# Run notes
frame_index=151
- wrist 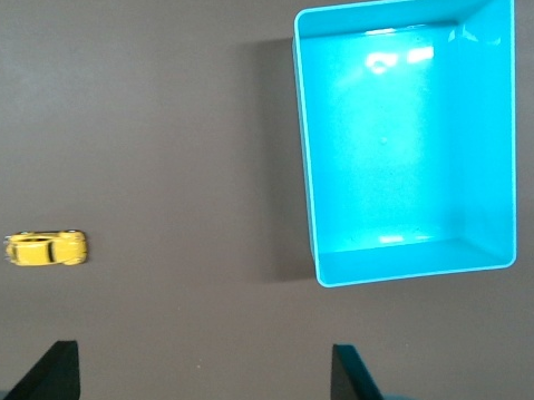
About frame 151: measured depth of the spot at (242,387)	65.1 centimetres
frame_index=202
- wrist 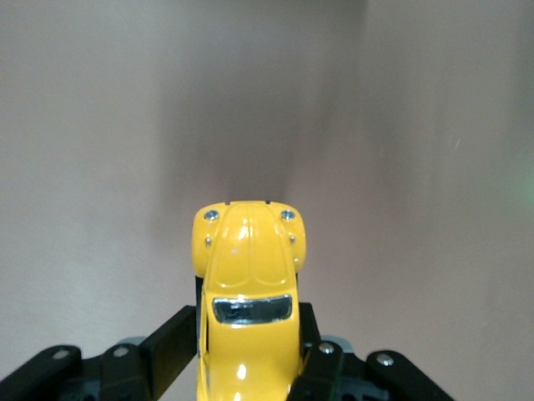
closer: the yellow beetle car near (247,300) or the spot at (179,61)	the yellow beetle car near (247,300)
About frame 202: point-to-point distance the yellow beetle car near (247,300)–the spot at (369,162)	22.9 centimetres
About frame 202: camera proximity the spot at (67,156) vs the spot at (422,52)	the spot at (67,156)
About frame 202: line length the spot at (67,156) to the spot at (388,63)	29.1 centimetres
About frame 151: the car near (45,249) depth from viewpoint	57.5 centimetres
